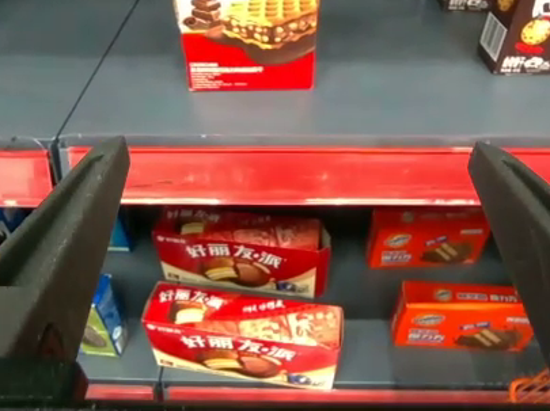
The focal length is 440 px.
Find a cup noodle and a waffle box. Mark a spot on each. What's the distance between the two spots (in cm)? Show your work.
Cup noodle: at (260, 252), depth ~ 60.5 cm
Waffle box: at (260, 338), depth ~ 50.3 cm
Difference in the image plane ~ 7.8 cm
Depth difference = 60.5 - 50.3 = 10.2 cm
Total distance = sqrt(difference in the image plane**2 + depth difference**2) = sqrt(7.8**2 + 10.2**2) = 12.8 cm
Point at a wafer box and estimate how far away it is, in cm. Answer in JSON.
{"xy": [465, 316], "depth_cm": 54.7}
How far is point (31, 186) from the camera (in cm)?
31.0
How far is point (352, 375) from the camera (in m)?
0.574
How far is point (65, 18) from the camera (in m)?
0.450
